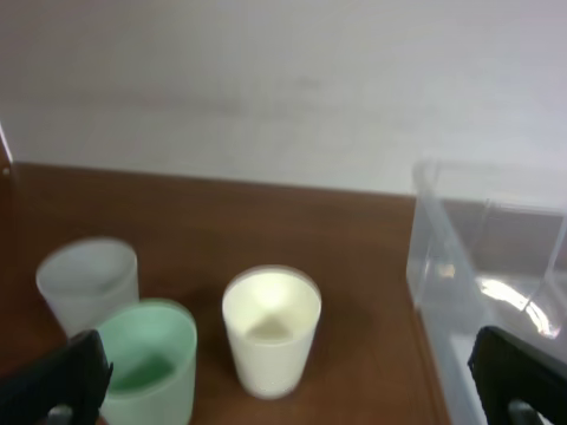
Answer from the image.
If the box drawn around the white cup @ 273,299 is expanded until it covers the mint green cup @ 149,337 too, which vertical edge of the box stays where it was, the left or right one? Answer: Right
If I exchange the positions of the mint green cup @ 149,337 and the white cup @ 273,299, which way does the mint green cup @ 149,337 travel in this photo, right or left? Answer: Right
